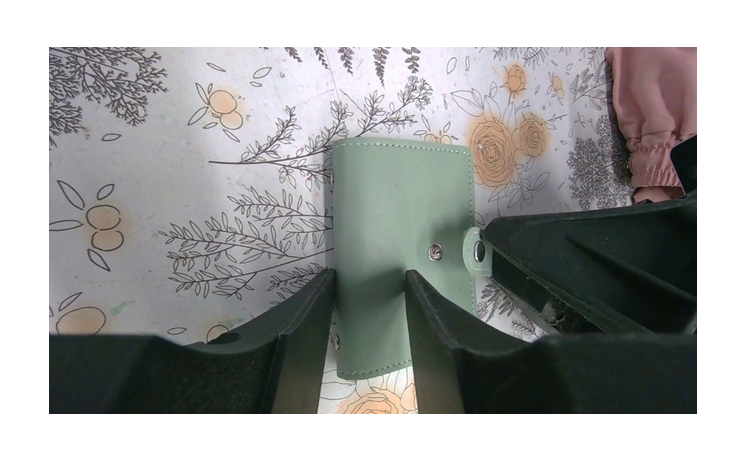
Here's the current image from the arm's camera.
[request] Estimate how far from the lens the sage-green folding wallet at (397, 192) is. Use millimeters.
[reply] The picture puts the sage-green folding wallet at (397, 192) at a depth of 148 millimetres.
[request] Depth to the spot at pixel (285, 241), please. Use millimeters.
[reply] The spot at pixel (285, 241) is at a depth of 143 millimetres.
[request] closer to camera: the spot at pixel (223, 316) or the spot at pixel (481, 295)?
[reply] Out of the spot at pixel (223, 316) and the spot at pixel (481, 295), closest to the camera is the spot at pixel (223, 316).
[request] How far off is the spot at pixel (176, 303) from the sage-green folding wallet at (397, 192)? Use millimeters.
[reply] The 3D distance between the sage-green folding wallet at (397, 192) and the spot at pixel (176, 303) comes to 99 millimetres.
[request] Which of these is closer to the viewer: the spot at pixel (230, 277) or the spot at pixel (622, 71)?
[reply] Between the spot at pixel (230, 277) and the spot at pixel (622, 71), the lens is nearest to the spot at pixel (230, 277).
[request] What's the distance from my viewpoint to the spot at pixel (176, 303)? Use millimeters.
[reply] From where the picture was taken, the spot at pixel (176, 303) is about 123 millimetres away.
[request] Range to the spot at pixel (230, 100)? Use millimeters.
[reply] Seen from the camera, the spot at pixel (230, 100) lies at a depth of 133 millimetres.
